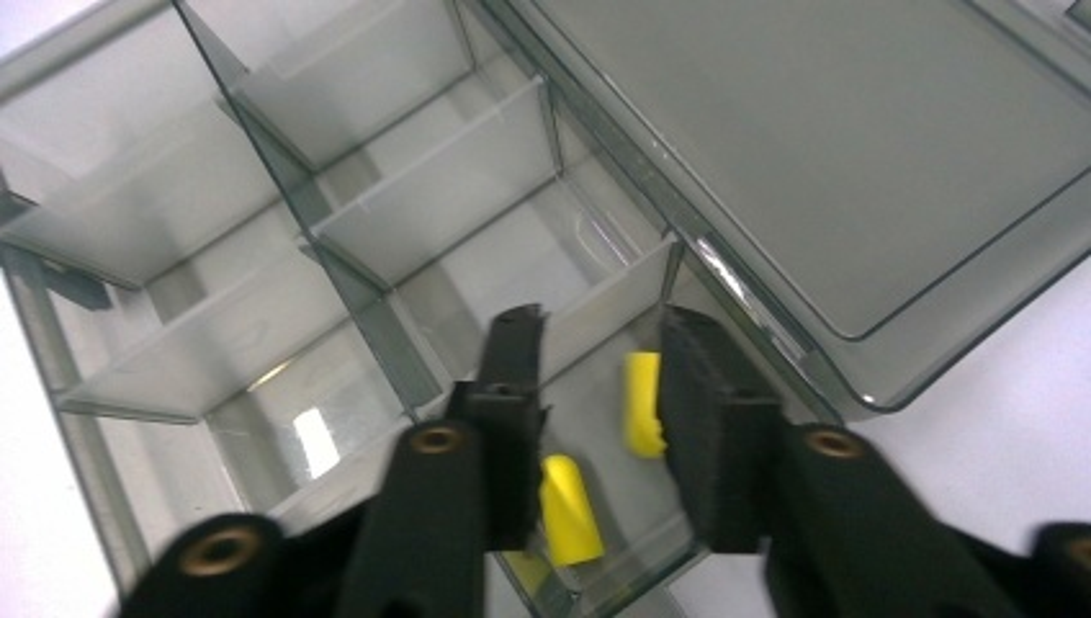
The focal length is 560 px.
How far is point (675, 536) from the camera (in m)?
0.134
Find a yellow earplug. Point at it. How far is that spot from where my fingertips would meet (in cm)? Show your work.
Where the fingertips would meet: pixel (588, 341), depth ≈ 11.2 cm
Yellow earplug: pixel (647, 444), depth ≈ 13.2 cm
Ahead = object depth - fingertip depth = 13.2 - 11.2 = 2.0 cm
Right of the fingertips ≈ 1.5 cm
Down from the fingertips ≈ 2.5 cm
Total distance = √(ahead² + right² + down²) = √(2.0² + 1.5² + 2.5²) = 3.5 cm
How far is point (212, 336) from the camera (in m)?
0.130
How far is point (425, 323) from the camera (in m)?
0.157
